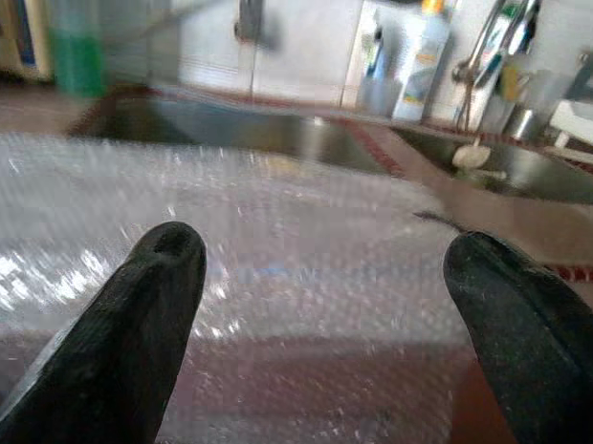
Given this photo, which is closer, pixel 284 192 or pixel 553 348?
pixel 553 348

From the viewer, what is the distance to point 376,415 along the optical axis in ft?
1.097

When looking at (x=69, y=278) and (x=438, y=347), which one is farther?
(x=438, y=347)

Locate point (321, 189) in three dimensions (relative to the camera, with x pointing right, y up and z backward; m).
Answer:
(0.024, 0.030, -0.363)

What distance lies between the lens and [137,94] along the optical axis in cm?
64.9

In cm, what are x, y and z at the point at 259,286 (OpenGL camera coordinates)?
(-2.5, -4.5, -26.5)

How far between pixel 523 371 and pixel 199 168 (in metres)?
0.327

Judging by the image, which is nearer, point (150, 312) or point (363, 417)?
point (150, 312)

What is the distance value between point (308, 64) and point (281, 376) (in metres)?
0.632

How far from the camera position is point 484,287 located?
8.5cm

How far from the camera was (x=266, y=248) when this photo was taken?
272 mm

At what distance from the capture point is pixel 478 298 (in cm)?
8.7

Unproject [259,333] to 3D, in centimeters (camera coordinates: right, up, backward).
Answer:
(-2.6, -8.0, -27.2)

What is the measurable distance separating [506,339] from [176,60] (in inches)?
30.13

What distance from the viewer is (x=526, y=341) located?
0.230 ft

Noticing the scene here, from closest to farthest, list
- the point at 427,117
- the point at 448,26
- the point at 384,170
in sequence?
the point at 384,170 → the point at 448,26 → the point at 427,117

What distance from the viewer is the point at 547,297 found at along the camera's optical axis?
0.069m

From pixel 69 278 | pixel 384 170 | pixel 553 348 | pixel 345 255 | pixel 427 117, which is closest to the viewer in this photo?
pixel 553 348

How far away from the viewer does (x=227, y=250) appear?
26.4cm

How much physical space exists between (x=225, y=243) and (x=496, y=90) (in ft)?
2.415

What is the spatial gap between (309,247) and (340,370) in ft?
0.340

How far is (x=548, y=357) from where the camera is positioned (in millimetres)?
65

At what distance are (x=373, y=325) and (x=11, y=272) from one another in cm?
24.4
